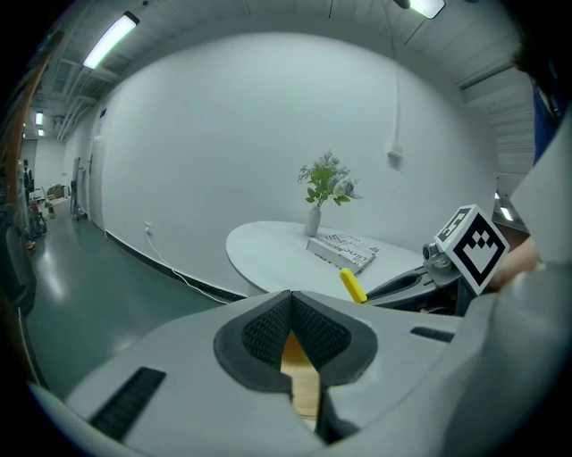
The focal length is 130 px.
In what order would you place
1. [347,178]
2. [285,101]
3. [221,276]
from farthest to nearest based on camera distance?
[221,276], [285,101], [347,178]

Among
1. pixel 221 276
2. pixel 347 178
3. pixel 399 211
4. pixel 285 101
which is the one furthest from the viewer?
pixel 221 276

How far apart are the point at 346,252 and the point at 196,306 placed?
1.124m

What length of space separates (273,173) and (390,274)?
0.760 m

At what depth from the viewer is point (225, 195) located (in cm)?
81.6

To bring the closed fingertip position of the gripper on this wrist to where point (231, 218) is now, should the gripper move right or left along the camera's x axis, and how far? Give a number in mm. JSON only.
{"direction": "left", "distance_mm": 387}

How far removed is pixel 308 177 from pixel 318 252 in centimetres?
26.7

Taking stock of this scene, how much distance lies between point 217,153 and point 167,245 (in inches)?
33.83

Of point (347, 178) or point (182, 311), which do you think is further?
point (182, 311)

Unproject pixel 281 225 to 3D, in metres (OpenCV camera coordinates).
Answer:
(-0.036, -0.001, 0.636)

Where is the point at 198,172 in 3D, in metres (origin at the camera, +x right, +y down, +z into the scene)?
(-0.618, -0.365, 0.792)

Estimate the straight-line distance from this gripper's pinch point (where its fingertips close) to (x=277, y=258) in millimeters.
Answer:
228

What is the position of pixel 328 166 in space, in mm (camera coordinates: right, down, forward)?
(131, -196, 414)

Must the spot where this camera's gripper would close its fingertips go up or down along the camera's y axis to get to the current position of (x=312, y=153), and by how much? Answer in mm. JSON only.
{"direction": "up", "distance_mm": 493}

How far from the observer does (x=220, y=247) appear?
88.9 centimetres

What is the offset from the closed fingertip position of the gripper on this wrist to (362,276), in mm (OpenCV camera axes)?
(189, 83, 212)

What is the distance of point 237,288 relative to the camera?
37.47 inches

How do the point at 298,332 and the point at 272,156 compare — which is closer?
the point at 298,332

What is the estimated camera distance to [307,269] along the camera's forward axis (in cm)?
31.3

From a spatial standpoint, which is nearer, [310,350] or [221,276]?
[310,350]

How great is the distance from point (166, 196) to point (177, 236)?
330mm

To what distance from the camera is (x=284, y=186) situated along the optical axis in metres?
0.795

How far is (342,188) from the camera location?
1.277 feet

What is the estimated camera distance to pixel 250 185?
0.800 meters

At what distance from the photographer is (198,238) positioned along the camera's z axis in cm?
88.3

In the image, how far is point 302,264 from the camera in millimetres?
328

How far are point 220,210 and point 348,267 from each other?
0.823m
